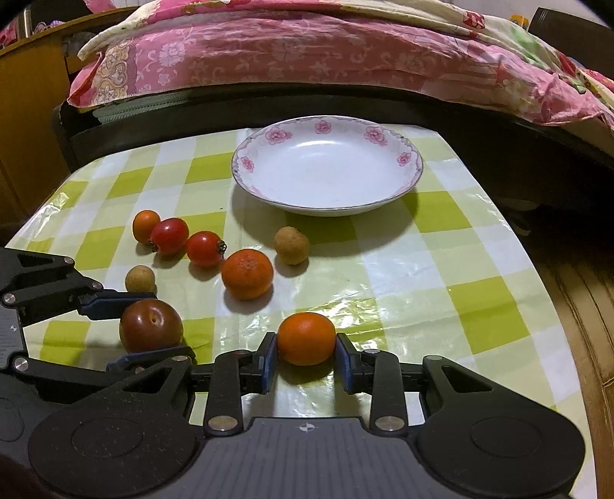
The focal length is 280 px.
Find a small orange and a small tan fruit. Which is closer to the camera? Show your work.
Small orange: at (306, 335), depth ≈ 13.4 cm
Small tan fruit: at (291, 245), depth ≈ 20.0 cm
Depths: 13.4 < 20.0
Closer to the camera: small orange
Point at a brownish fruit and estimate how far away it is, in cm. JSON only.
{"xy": [150, 324], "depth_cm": 14.4}
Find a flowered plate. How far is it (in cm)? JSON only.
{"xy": [312, 165], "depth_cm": 28.8}
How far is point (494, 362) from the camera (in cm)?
15.4
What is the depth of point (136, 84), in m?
0.298
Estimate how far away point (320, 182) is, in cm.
26.9
